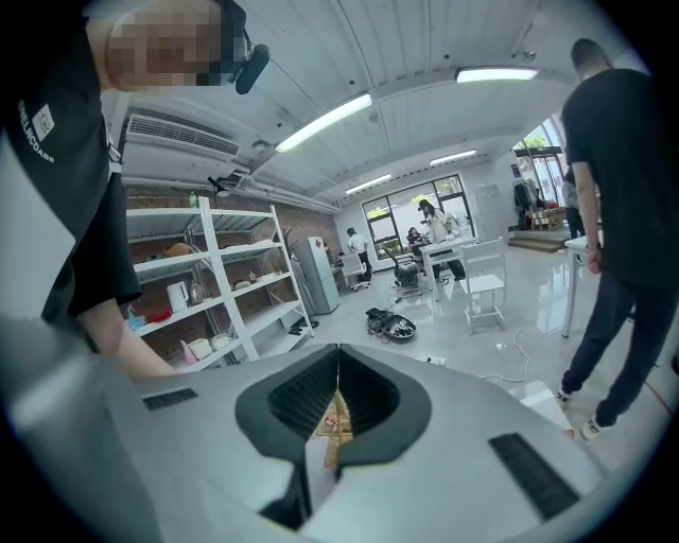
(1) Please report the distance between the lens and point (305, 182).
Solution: Measured from the camera, point (305, 182) is 3487 millimetres away.
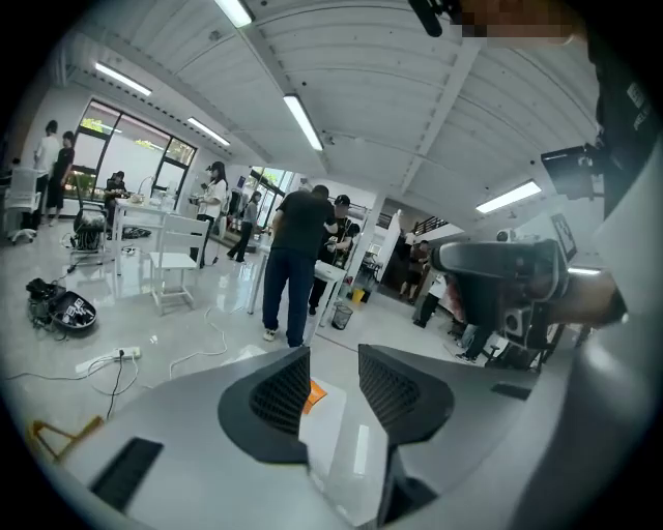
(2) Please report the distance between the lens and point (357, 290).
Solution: Measured from the camera, point (357, 290) is 3383 millimetres away.
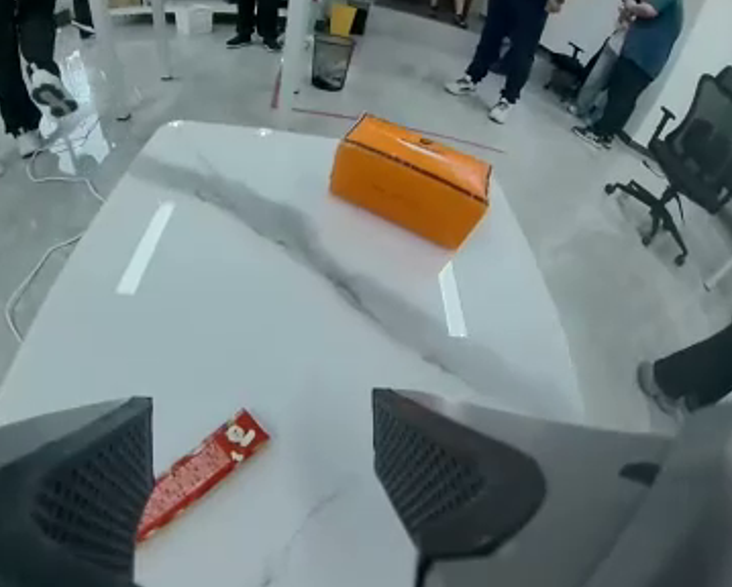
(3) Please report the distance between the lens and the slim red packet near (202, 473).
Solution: Measured from the camera, the slim red packet near (202, 473) is 156 millimetres away.
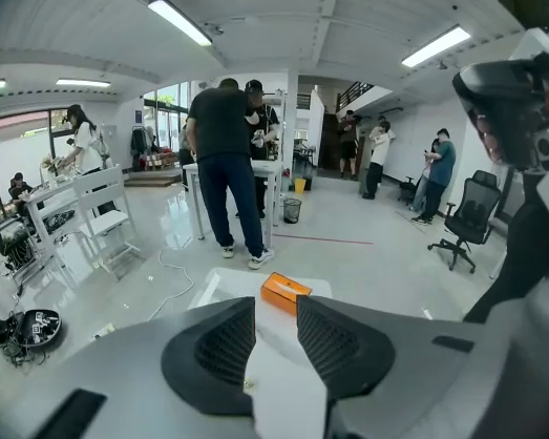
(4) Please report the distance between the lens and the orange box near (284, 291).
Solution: Measured from the camera, the orange box near (284, 291) is 484 millimetres away.
